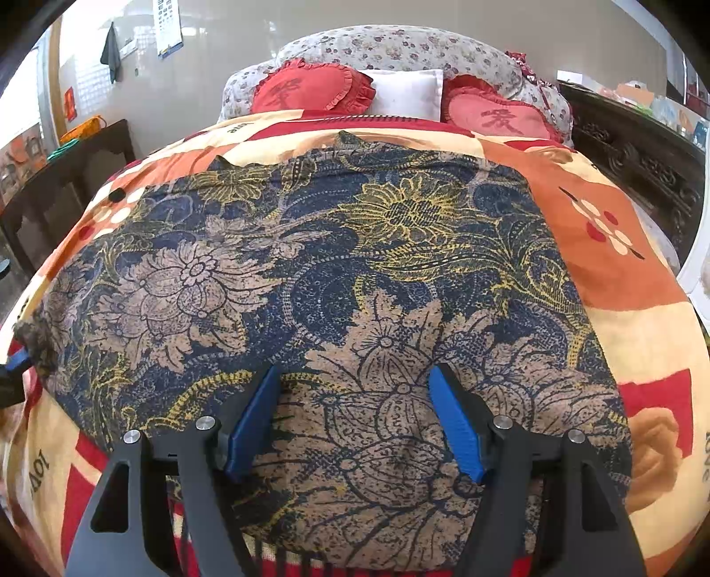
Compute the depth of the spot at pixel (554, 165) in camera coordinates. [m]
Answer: It's 0.285 m away.
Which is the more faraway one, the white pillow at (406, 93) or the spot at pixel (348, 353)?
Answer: the white pillow at (406, 93)
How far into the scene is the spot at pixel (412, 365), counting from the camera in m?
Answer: Maybe 0.117 m.
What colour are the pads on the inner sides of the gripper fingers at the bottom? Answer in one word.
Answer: Blue
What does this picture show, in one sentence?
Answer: It shows gripper fingers in front of a floral-patterned cloth laid out on a bed in a bedroom.
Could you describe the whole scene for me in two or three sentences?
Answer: A dark blue patterned cloth with large flowers lies spread over a bed covered in a colourful blanket, with black and blue gripper fingers reaching in from the bottom edge. Several pillows rest against a floral padded headboard at the back. Dark wooden furniture stands on both sides of the room, and a few things hang on the pale wall.
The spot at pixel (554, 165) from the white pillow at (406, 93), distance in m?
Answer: About 0.527 m.
